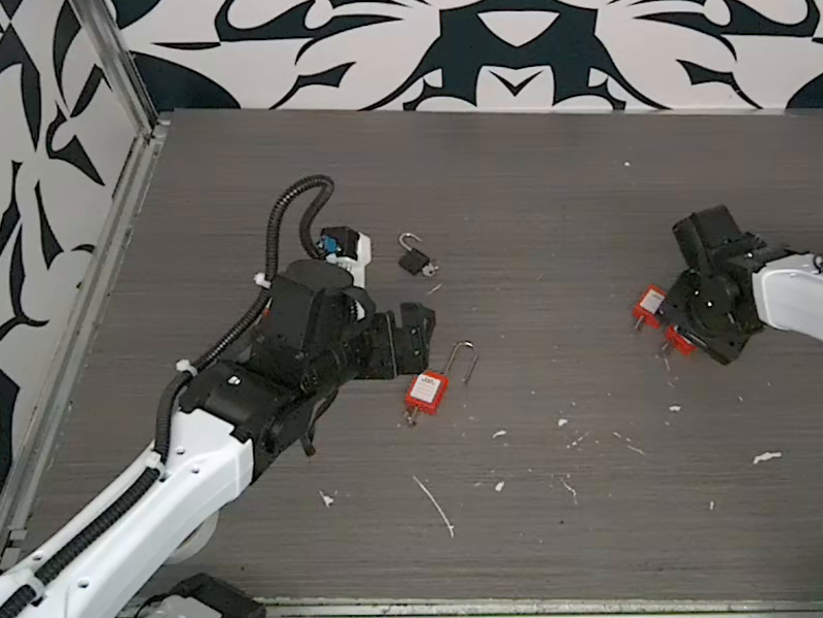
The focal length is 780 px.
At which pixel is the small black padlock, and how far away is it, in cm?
(414, 260), 106.6 cm
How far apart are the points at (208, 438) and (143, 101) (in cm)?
84.9
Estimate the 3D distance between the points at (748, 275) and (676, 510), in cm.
31.4
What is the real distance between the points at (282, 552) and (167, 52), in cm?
75.7
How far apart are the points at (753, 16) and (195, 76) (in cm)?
86.5
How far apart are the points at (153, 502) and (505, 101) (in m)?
0.895
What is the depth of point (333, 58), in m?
1.200
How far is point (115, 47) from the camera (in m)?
1.161
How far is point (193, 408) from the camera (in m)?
0.567
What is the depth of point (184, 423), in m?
0.554
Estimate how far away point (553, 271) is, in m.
1.071
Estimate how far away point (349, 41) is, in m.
1.189
